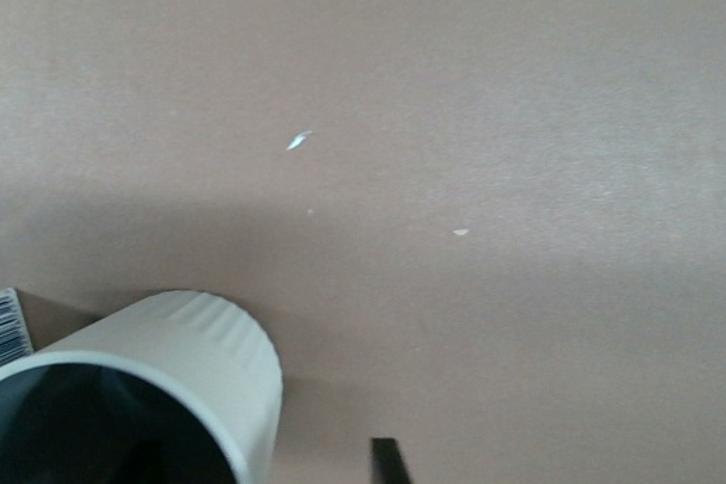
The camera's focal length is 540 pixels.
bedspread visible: NO
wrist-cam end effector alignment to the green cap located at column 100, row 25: not found
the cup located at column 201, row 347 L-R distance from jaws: left 0.019 m
